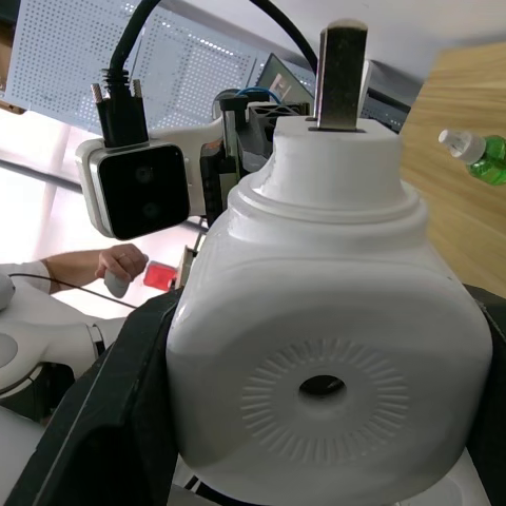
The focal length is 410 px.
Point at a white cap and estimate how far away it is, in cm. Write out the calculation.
Pixel: (467, 147)
Edge pixels: (441, 134), (481, 154)
Apparent size = √((481 − 441)² + (154 − 134)²) = 45 px
True size ≈ 4.5 cm
Depth = focal length × true size ÷ apparent size = 410 × 4.5 ÷ 45 = 41.0 cm
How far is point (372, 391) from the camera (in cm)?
7.1
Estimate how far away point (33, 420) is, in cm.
27.4
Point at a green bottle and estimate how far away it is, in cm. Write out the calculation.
Pixel: (492, 158)
Edge pixels: (469, 171), (487, 136)
Apparent size = √((487 − 469)² + (171 − 136)²) = 39 px
True size ≈ 3.9 cm
Depth = focal length × true size ÷ apparent size = 410 × 3.9 ÷ 39 = 41.0 cm
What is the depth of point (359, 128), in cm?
7.4
